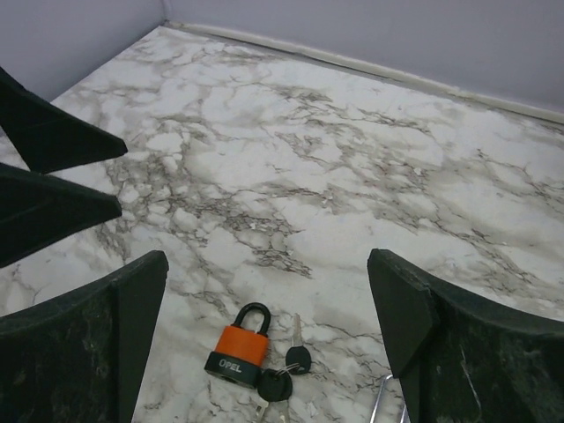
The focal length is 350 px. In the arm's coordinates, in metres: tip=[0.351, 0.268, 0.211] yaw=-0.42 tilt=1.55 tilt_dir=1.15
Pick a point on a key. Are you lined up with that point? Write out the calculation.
Key: pixel (298, 354)
Where the gripper would land, going straight down: (299, 368)
Error right in the picture ≈ -0.001 m
Error up in the picture ≈ 0.012 m
Picture right, in the arm's axes = (cos(yaw), sin(yaw)) = (cos(-0.42), sin(-0.42)) = (0.913, -0.408)
Picture up, in the arm's axes = (-sin(yaw), cos(yaw)) = (0.408, 0.913)
Move = error right × picture right + error up × picture up = -0.001 × (0.913, -0.408) + 0.012 × (0.408, 0.913) = (0.004, 0.011) m
New position = tip + move = (0.351, 0.268) + (0.004, 0.011) = (0.355, 0.279) m
Distance to move = √(0.004² + 0.011²) = 0.012 m
Lined up (within 0.02 m)? 0.012 < 0.02, so yes
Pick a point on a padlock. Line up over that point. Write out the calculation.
Padlock: pixel (235, 360)
Where the gripper would land, going straight down: (299, 368)
Error right in the picture ≈ -0.051 m
Error up in the picture ≈ 0.004 m
Picture right, in the arm's axes = (cos(yaw), sin(yaw)) = (cos(-0.42), sin(-0.42)) = (0.913, -0.408)
Picture up, in the arm's axes = (-sin(yaw), cos(yaw)) = (0.408, 0.913)
Move = error right × picture right + error up × picture up = -0.051 × (0.913, -0.408) + 0.004 × (0.408, 0.913) = (-0.045, 0.024) m
New position = tip + move = (0.351, 0.268) + (-0.045, 0.024) = (0.306, 0.292) m
Distance to move = √((-0.045)² + 0.024²) = 0.051 m
Lined up before moving (within 0.02 m)? 0.051 ≥ 0.02, so no
